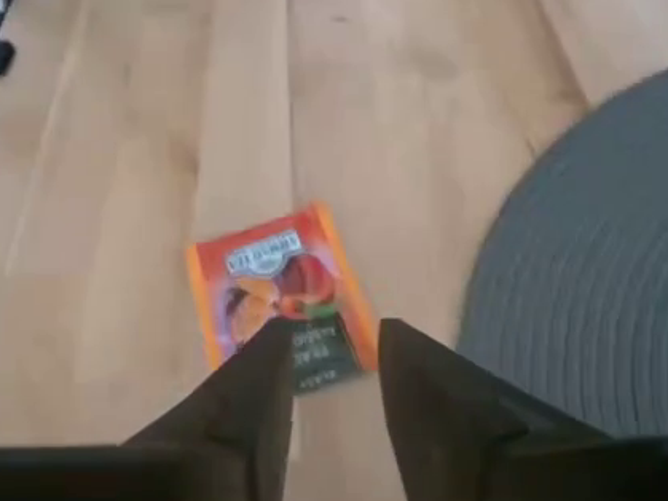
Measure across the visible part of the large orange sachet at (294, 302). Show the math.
Real span ≈ 6.3 cm
Opposite edges: (205, 333), (356, 282)
Apparent span = √((356 − 205)² + (333 − 282)²) = 159 px
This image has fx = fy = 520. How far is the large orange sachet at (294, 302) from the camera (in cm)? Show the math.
Distance = focal length × real span / apparent span = 520 × 6.3 / 159 = 20.6 cm
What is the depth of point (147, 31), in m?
0.315
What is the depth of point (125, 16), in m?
0.326
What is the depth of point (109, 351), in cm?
20.8
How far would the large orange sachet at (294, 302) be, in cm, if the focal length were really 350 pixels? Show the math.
Distance = focal length × real span / apparent span = 350 × 6.3 / 159 = 13.9 cm
